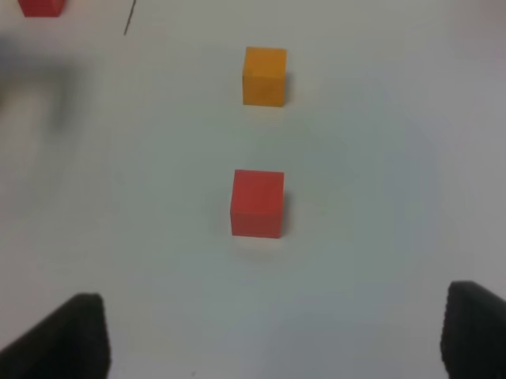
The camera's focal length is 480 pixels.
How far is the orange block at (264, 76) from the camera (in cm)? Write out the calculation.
True size: about 5.5 cm
Opposite edges: (262, 105), (266, 48)
Size in pixels = sqrt((266 - 262)^2 + (105 - 48)^2) = 57 px
Distance from the camera = focal length * true size / size in pixels = 480 * 5.5 / 57 = 46.3 cm
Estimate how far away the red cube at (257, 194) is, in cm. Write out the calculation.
True size: about 5.3 cm
Opposite edges: (254, 236), (259, 171)
Size in pixels = sqrt((259 - 254)^2 + (236 - 171)^2) = 65 px
Distance from the camera = focal length * true size / size in pixels = 480 * 5.3 / 65 = 39.1 cm
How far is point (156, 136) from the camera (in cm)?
46.1
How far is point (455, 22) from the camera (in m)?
0.568
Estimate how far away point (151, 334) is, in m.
0.351
